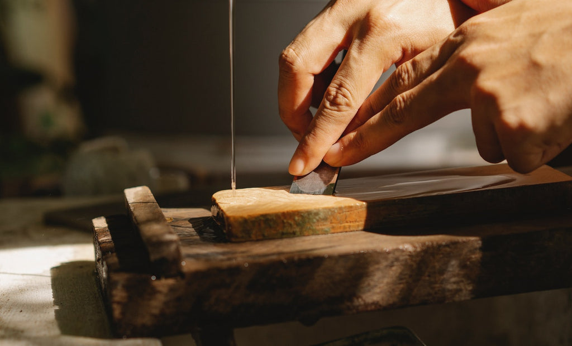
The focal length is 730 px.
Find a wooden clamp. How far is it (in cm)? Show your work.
Position in the image: (153, 231)
Edges: (133, 187), (173, 274)
Size in pixels = √((173 - 133)² + (274 - 187)²) = 96 px
Real size ≈ 6.3 cm
Distance from the camera = focal length × real size / size in pixels = 730 × 6.3 / 96 = 47.9 cm
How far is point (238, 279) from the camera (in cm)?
47.0
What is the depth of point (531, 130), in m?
0.50
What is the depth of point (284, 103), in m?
0.63
